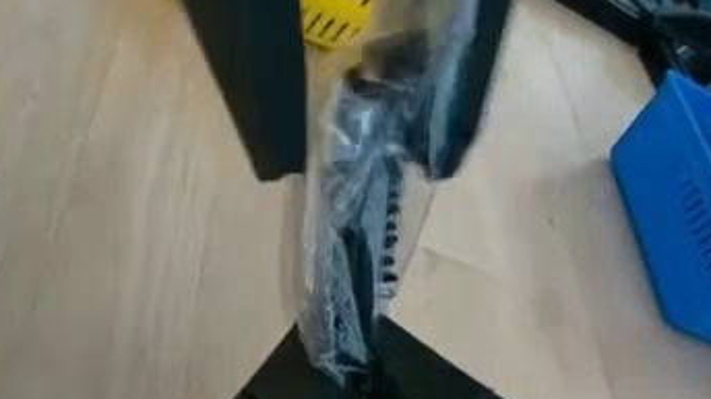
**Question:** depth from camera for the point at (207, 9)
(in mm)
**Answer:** 90 mm or so.

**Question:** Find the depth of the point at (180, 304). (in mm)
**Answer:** Looks like 201 mm.

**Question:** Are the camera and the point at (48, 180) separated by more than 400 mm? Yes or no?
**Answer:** no

